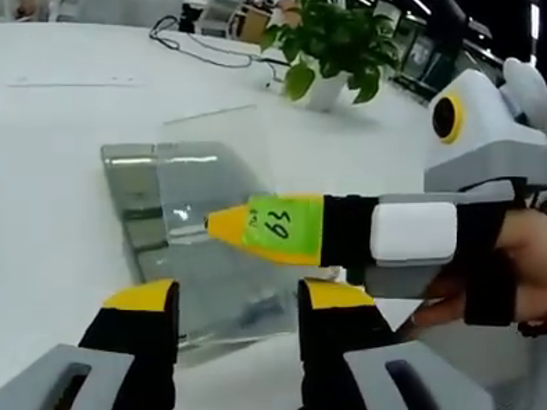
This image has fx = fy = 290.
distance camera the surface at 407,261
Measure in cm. 9.4 cm.
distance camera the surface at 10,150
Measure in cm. 24.7 cm.
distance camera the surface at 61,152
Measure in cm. 28.8 cm.
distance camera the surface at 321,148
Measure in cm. 56.0 cm.
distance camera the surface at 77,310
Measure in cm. 18.0 cm.
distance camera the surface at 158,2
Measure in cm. 90.6 cm.
